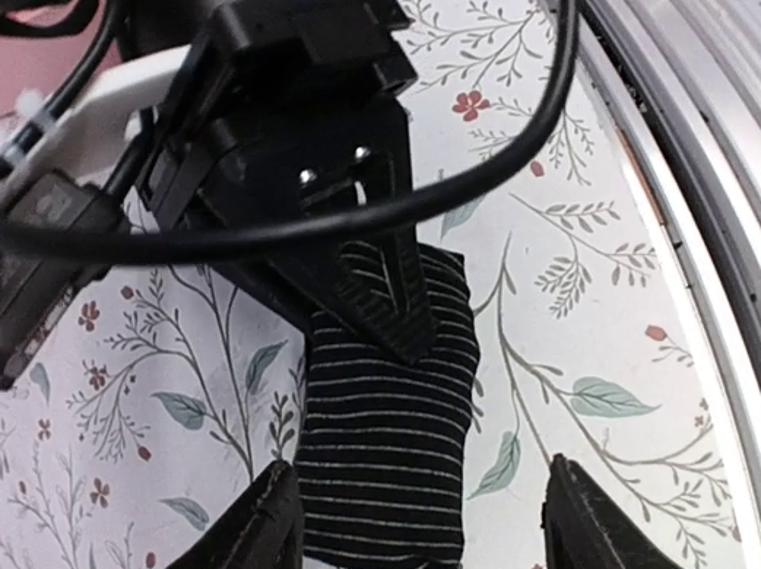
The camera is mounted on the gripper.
**How far off are the gripper fingertips from the cloth at <379, 455>? [inches]**
About 1.8in straight-line.

